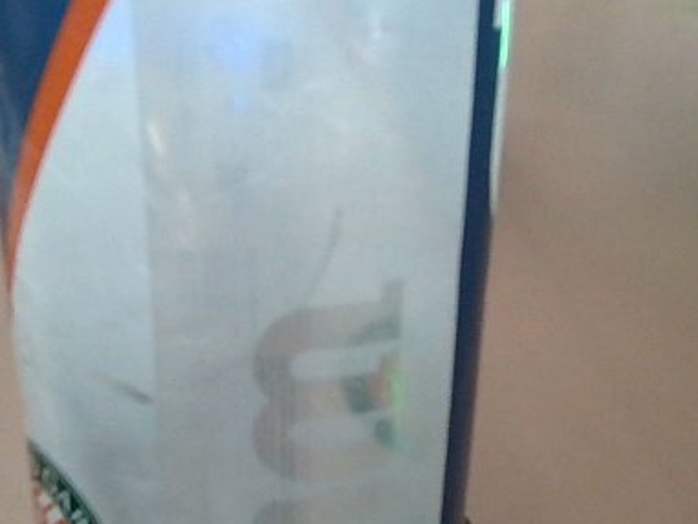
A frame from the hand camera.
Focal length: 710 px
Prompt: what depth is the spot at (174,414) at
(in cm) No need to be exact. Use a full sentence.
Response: Along the camera's viewing axis, the spot at (174,414) is 9 centimetres out.

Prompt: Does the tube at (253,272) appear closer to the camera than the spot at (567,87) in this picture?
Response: yep

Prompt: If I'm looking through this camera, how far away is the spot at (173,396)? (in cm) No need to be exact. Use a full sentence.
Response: The depth of the spot at (173,396) is 9 centimetres.

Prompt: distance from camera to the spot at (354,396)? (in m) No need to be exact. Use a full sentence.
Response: The distance from the camera to the spot at (354,396) is 0.09 metres.

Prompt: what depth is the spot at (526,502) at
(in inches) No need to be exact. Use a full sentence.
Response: Along the camera's viewing axis, the spot at (526,502) is 13 inches out.

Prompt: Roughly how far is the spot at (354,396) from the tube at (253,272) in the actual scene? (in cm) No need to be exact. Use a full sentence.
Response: The 3D distance between the spot at (354,396) and the tube at (253,272) comes to 2 centimetres.

